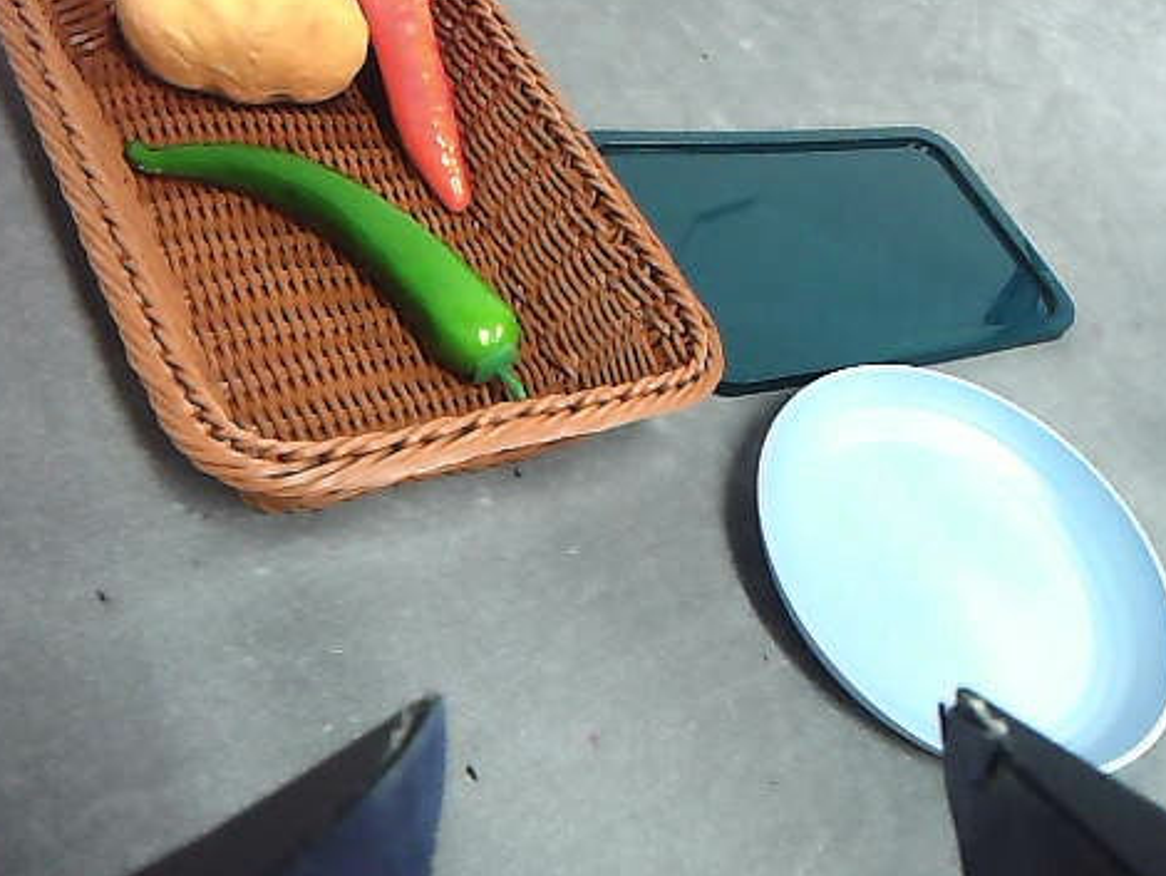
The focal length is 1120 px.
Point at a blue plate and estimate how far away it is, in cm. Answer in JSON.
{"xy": [971, 557], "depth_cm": 49.6}
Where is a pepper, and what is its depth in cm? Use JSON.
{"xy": [360, 236], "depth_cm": 41.8}
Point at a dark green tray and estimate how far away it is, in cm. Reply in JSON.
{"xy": [817, 241], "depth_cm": 58.6}
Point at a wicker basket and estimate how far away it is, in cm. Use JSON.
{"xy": [187, 380], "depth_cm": 32.0}
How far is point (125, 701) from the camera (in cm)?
32.7
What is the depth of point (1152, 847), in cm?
9.1
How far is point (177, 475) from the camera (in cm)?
37.4
